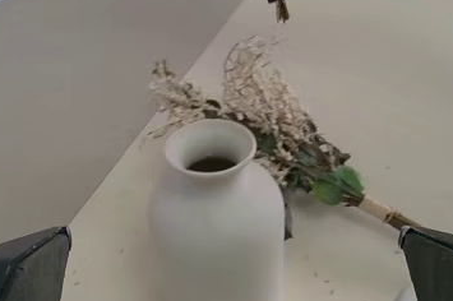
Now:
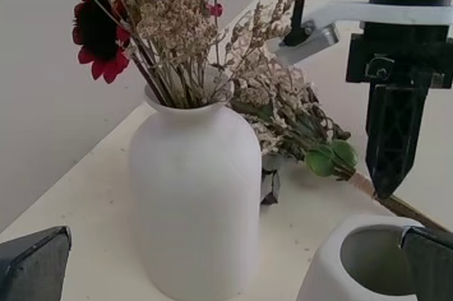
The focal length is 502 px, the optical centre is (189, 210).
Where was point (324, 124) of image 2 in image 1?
[325, 149]
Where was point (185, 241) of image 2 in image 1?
[215, 296]
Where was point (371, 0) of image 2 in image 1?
moved
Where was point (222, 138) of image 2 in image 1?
[246, 193]
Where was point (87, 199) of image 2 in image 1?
[97, 250]
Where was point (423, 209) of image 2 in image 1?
[432, 227]
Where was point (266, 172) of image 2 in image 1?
hidden
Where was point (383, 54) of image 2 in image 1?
moved
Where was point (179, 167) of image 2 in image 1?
[206, 228]
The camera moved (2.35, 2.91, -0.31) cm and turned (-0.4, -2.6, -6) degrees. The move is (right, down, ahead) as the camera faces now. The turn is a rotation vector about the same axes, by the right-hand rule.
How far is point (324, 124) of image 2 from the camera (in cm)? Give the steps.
Same point in image 1: (325, 149)
Lens distortion: small
With the camera's turn undone = (325, 149) rotated by (0.4, 2.6, 6) degrees = (356, 161)
Parallax in y = 161 − 124 = 37 px
Pixels from centre = 161 − 210 = -49 px
Depth = (focal length × move down − pixels from centre × move ahead) / parallax = (502 × 2.91 − (-49) × (-0.31)) / 37 = (1460.82 − 15.19) / 37 = 1445.63 / 37 = 39.1 cm
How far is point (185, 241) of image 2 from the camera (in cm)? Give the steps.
Same point in image 1: (215, 296)
Lens distortion: small
With the camera's turn undone = (215, 296) rotated by (0.4, 2.6, 6) degrees = (229, 296)
Parallax in y = 296 − 241 = 55 px
Pixels from centre = 296 − 210 = 86 px
Depth = (focal length × move down − pixels from centre × move ahead) / parallax = (502 × 2.91 − 86 × (-0.31)) / 55 = (1460.82 − (-26.66)) / 55 = 1487.48 / 55 = 27.0 cm
